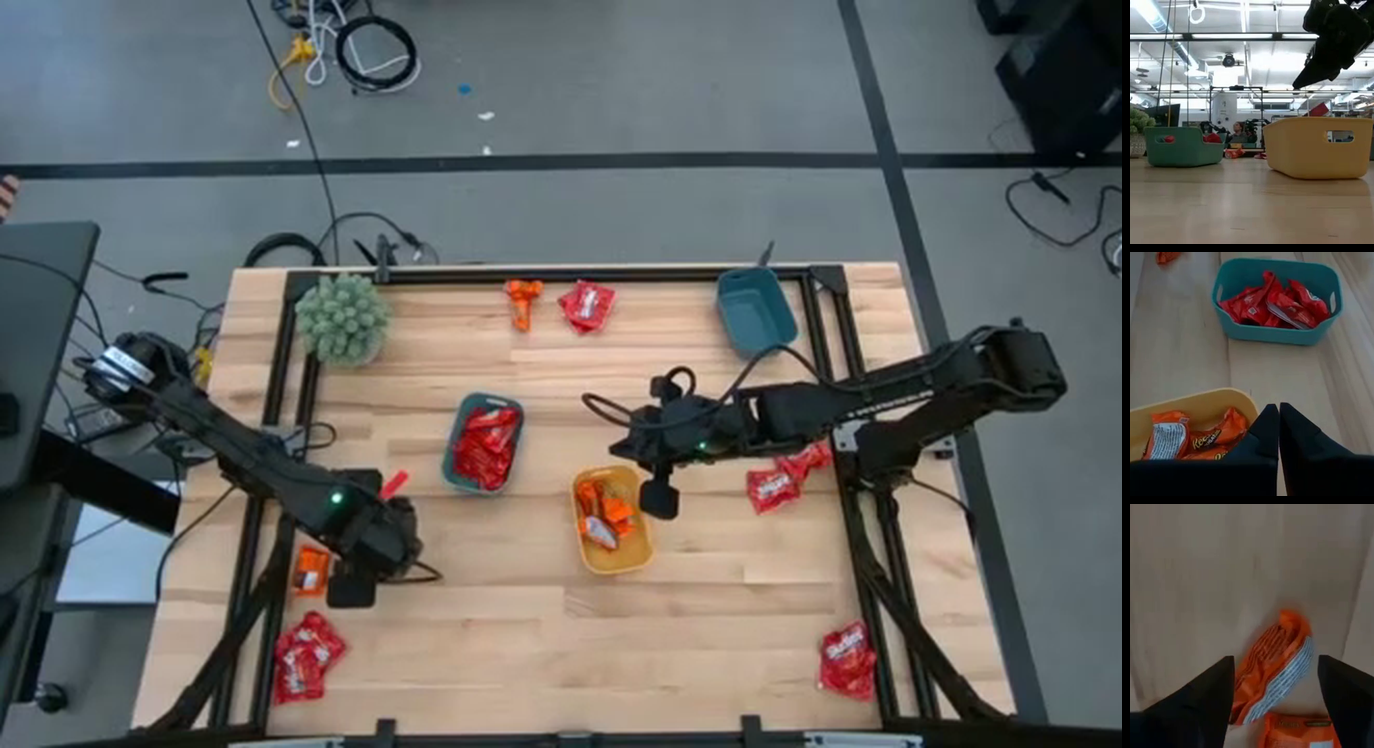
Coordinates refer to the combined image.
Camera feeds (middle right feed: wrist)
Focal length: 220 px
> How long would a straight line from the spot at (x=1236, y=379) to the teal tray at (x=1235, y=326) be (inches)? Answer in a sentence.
The vector from the spot at (x=1236, y=379) to the teal tray at (x=1235, y=326) has a length of 2.5 in.
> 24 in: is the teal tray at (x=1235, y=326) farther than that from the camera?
no
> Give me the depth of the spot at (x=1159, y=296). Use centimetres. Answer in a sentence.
From the lens, the spot at (x=1159, y=296) is about 34.8 cm away.
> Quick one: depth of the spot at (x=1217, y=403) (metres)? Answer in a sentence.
Looking through the camera, the spot at (x=1217, y=403) is about 0.210 m away.
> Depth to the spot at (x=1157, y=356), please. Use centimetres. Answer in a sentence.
Along the camera's viewing axis, the spot at (x=1157, y=356) is 28.8 cm out.
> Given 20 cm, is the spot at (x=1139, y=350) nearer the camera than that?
no
